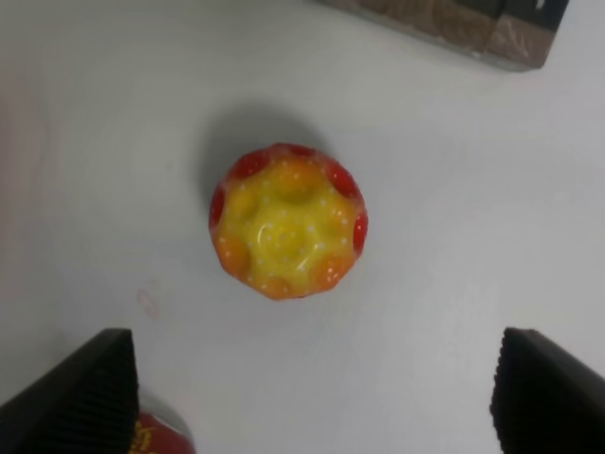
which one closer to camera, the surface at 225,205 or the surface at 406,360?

Pretty sure it's the surface at 225,205.

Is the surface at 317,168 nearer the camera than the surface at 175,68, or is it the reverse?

The surface at 317,168 is closer to the camera.

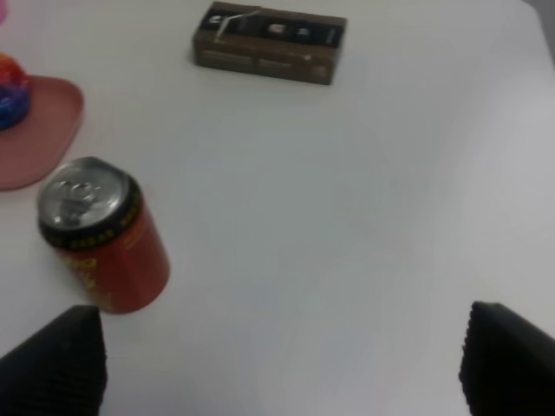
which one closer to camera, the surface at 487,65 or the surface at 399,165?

Pretty sure it's the surface at 399,165.

